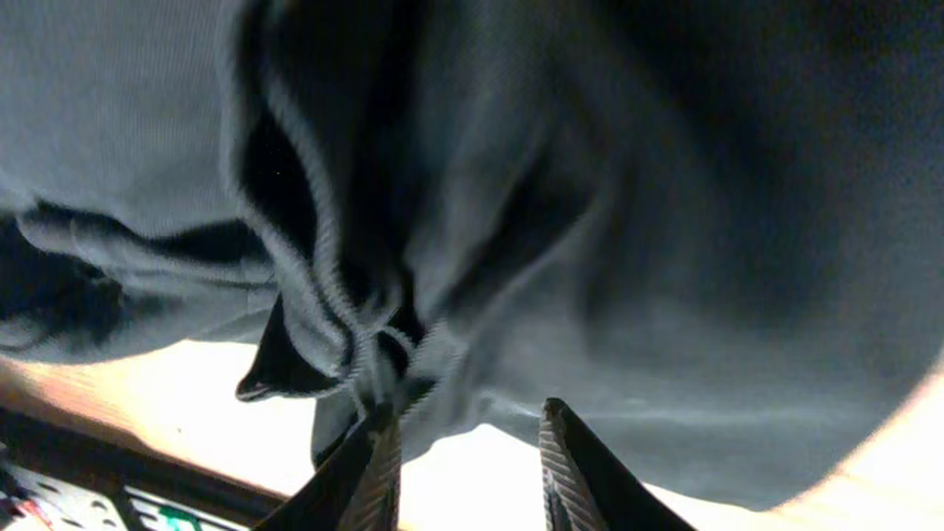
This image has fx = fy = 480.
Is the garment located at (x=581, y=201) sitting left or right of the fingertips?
My answer: right.
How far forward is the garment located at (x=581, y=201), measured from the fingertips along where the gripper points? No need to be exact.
4 centimeters from the fingertips.
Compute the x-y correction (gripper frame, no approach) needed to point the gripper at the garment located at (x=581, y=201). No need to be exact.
The gripper should go 3 centimeters to the right and 4 centimeters up.
